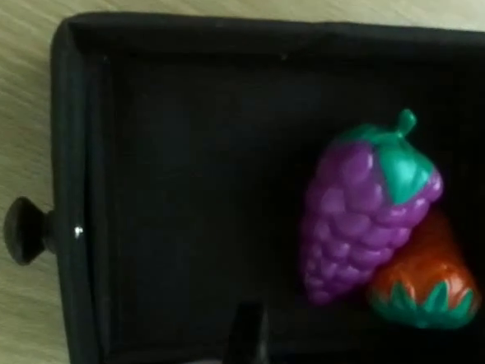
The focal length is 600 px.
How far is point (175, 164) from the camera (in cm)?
24.6
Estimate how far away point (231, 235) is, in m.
0.258
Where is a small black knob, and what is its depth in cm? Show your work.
Position in the image: (26, 226)
Edges: (26, 198), (28, 262)
Size in the image = √((28 − 26)² + (262 − 198)²) = 64 px
Actual size ≈ 2.2 cm
Depth = focal length × actual size / size in the image = 600 × 2.2 / 64 = 20.6 cm
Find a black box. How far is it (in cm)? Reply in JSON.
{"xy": [202, 104], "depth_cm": 24.2}
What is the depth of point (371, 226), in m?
0.224
